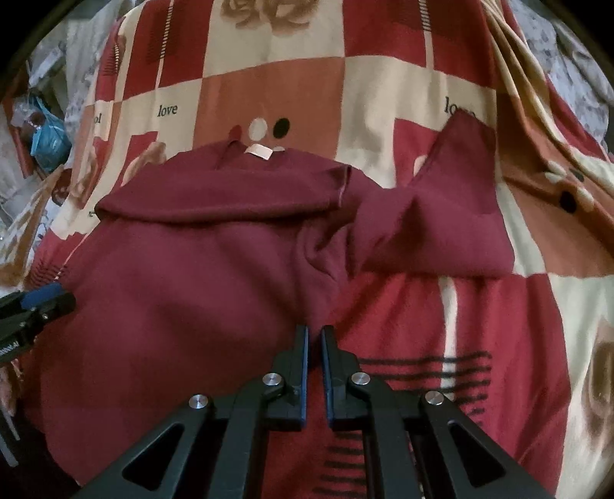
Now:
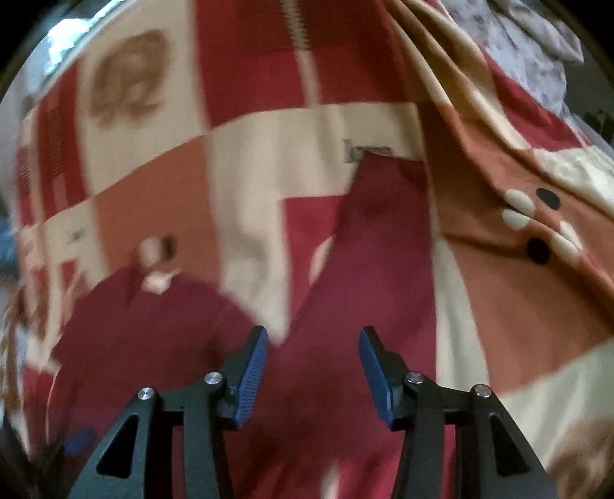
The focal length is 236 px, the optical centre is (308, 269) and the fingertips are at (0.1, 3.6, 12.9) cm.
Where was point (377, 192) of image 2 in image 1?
[463, 138]
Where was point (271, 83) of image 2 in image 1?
[402, 42]
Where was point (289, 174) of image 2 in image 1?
[405, 104]
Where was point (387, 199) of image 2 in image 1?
[468, 144]
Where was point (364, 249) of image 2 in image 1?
[452, 170]
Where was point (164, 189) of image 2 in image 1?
[294, 83]
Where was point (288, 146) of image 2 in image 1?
[407, 86]
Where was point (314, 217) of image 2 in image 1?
[416, 137]
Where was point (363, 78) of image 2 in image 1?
[465, 63]
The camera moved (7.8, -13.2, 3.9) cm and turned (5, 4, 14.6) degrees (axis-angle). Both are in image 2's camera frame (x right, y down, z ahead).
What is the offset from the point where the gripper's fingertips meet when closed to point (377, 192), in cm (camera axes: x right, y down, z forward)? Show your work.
In image 1: (463, 138)
Lens distortion: too large to triangulate
Depth by eye ≈ 24.0 cm
Right of the camera ≈ 7.5 cm
Down from the camera ≈ -8.4 cm
From the fingertips = (right, down, depth) - fingertips = (7.5, -8.4, 24.0) - (0.1, 3.6, 12.9) = (7.4, -12.0, 11.1) cm
Between the fingers? no
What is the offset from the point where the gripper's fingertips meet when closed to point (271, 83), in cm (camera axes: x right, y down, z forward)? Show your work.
In image 1: (402, 42)
Lens distortion: too large to triangulate
Depth by eye ≈ 19.9 cm
Right of the camera ≈ -4.1 cm
Down from the camera ≈ -20.7 cm
From the fingertips = (right, down, depth) - fingertips = (-4.1, -20.7, 19.9) - (0.1, 3.6, 12.9) = (-4.2, -24.3, 7.0) cm
Between the fingers? no
